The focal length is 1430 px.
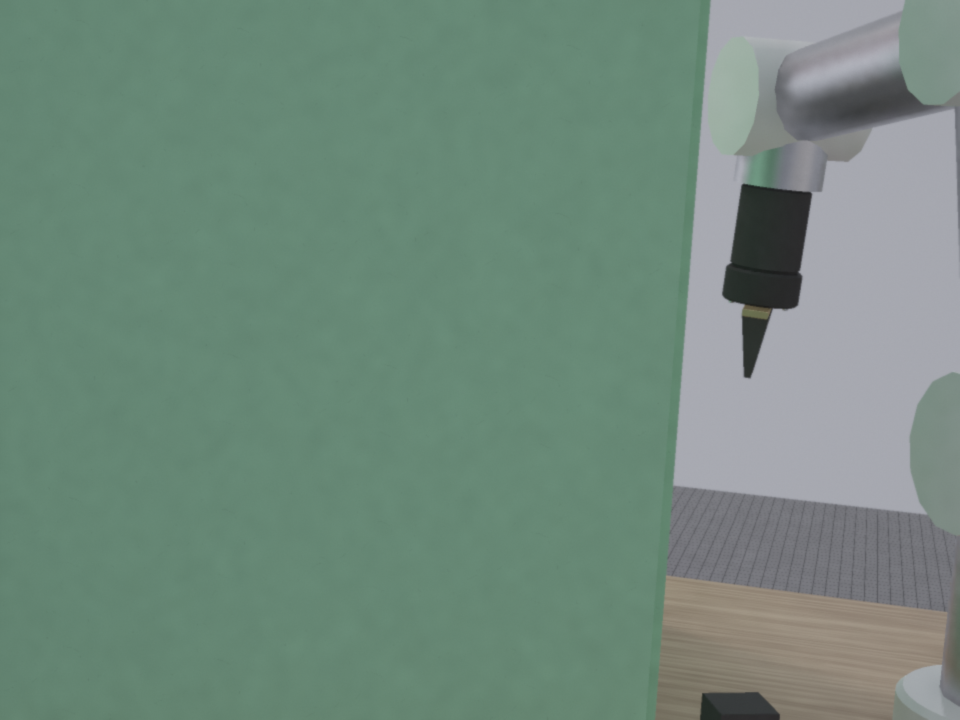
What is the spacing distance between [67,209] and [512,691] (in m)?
0.357

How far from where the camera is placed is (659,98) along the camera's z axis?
0.738 metres

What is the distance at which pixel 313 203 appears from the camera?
760 mm

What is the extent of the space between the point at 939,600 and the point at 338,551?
151.07 inches

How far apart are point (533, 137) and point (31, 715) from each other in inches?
16.97

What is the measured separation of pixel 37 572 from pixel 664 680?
0.422 m

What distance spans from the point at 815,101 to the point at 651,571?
44.7cm

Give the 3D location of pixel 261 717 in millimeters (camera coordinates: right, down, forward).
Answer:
(-123, 200, 803)

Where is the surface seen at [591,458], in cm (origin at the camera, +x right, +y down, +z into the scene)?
(6.0, 5.3, 76.7)

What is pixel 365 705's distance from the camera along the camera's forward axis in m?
0.797

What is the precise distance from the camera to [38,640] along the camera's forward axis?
807 millimetres

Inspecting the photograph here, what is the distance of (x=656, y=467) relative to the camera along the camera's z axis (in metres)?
0.765

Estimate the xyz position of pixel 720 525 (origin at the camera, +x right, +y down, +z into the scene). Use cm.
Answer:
(84.5, 58.1, 503.0)

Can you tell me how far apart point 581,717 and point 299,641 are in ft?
0.529

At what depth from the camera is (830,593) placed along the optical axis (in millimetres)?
4292

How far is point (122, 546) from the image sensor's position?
2.610ft

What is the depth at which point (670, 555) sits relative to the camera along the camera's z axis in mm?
4608

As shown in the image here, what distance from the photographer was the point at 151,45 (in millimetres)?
756
